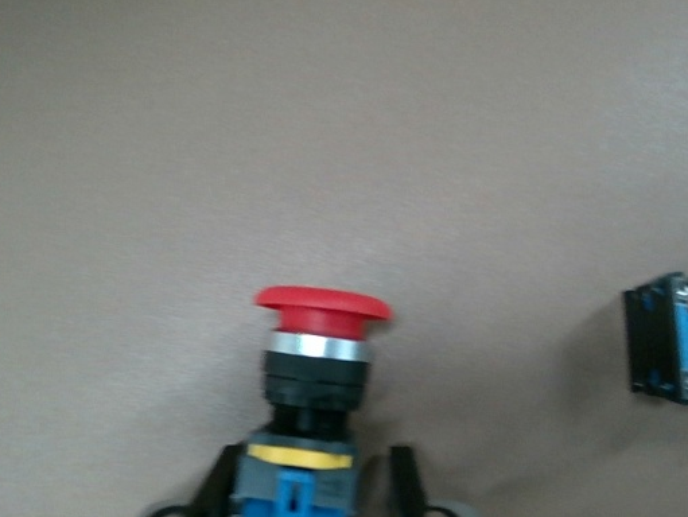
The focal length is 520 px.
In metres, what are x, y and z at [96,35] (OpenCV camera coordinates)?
(-0.087, -0.079, 0.187)

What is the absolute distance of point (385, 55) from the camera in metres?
0.183

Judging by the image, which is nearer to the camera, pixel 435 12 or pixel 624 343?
pixel 624 343

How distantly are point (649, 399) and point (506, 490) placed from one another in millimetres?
54

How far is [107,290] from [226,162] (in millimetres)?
58

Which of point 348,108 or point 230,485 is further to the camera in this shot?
point 348,108

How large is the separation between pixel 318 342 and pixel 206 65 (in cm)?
11.1

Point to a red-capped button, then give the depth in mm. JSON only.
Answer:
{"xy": [321, 354], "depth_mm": 130}

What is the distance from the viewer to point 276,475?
0.123 meters

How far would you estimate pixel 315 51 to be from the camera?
0.604 feet

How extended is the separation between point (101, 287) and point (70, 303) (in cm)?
1.1

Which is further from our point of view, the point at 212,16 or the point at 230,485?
the point at 212,16

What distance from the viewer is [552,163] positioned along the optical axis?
6.90 inches

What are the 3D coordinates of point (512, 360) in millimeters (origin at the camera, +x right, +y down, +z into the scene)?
(54, 33, 165)

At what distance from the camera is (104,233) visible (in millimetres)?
174

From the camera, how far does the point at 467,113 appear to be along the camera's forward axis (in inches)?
7.05

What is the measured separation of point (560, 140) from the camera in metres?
0.177

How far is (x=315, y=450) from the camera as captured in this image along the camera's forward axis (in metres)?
0.124
